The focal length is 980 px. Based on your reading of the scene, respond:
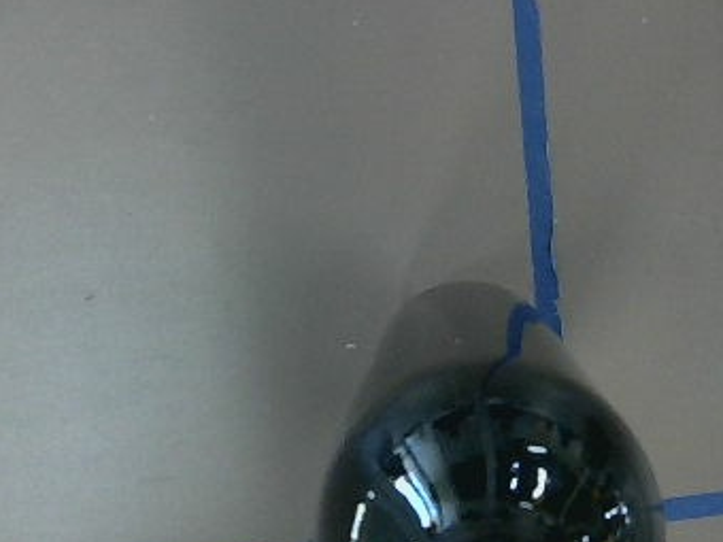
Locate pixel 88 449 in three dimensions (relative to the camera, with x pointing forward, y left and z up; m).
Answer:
(0.387, 0.105, -0.069)

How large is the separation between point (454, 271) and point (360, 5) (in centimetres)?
10.6

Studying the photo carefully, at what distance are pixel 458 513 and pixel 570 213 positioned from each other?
221 mm

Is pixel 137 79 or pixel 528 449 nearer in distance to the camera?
pixel 528 449

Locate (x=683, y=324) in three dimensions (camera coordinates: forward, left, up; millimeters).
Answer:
(383, -128, -21)

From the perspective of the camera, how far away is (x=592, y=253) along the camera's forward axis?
0.379 m

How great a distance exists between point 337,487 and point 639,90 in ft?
0.774

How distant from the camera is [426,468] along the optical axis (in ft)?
0.607

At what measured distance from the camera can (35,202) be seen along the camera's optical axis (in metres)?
0.376

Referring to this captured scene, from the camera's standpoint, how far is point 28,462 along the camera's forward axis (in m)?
0.387

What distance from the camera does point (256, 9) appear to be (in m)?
0.369

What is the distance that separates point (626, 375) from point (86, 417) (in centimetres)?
21.1

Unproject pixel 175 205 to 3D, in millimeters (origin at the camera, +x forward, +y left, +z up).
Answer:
(377, 70, 25)

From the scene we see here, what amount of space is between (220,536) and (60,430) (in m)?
0.074

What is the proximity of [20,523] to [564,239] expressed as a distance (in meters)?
0.239

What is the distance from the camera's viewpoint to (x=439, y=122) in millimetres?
374

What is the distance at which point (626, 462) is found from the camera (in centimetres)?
19.1

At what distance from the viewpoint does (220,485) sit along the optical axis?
38.9 cm

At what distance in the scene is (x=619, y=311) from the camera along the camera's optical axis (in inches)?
15.04

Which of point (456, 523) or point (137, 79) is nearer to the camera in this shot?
point (456, 523)

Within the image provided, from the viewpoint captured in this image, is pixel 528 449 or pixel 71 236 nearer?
pixel 528 449
